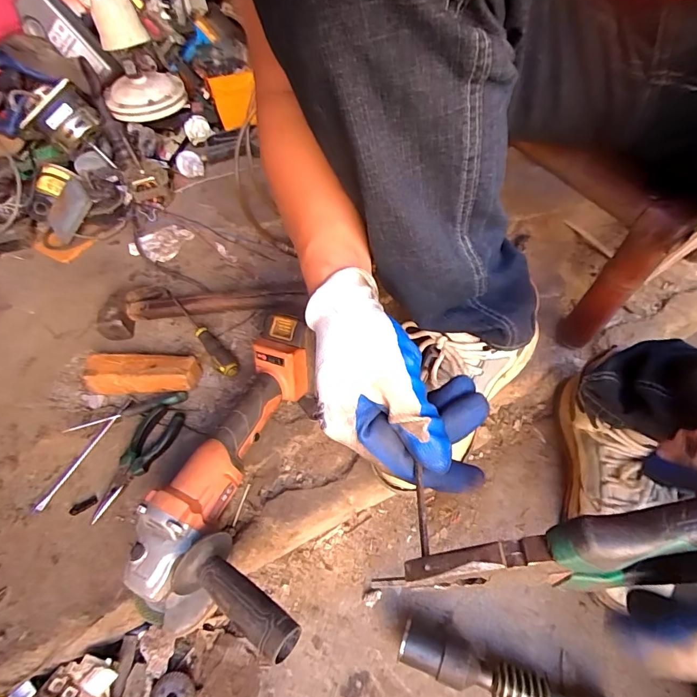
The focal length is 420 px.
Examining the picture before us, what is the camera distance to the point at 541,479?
20.52 inches

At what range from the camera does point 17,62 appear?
79.5cm

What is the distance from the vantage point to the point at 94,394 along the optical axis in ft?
2.061

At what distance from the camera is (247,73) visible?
36.66 inches

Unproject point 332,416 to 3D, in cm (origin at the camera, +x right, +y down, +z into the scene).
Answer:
(-1.0, 4.1, 25.1)

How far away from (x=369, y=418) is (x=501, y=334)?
0.624ft

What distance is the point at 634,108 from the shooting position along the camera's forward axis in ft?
1.204

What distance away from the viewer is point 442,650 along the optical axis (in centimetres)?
40.2

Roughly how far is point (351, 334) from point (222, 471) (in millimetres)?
259

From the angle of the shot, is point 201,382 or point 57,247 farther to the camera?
point 57,247

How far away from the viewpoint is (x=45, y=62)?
0.825 meters

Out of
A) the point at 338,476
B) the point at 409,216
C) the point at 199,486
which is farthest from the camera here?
the point at 338,476

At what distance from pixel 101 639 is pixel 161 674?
3.04 inches

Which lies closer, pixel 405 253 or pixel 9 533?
pixel 405 253

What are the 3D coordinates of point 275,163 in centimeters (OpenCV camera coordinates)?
(-6.0, -15.1, 34.9)

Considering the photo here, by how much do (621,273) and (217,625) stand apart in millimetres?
606

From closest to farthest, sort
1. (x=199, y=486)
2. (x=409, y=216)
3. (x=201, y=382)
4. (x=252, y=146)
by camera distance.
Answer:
(x=409, y=216), (x=199, y=486), (x=201, y=382), (x=252, y=146)

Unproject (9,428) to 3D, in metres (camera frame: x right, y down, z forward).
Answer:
(-0.486, 0.116, 0.605)

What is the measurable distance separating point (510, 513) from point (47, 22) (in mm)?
1228

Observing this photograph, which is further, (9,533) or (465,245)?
(9,533)

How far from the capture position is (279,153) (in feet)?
1.130

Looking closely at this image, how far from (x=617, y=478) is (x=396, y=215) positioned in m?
0.363

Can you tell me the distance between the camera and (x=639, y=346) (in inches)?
16.45
